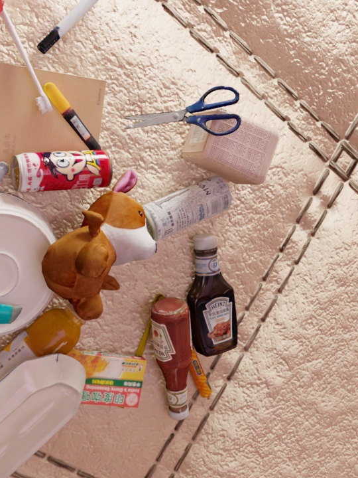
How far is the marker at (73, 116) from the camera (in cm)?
85.2
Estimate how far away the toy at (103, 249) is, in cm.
82.9
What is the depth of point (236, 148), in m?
0.886
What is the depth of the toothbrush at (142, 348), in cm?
96.0
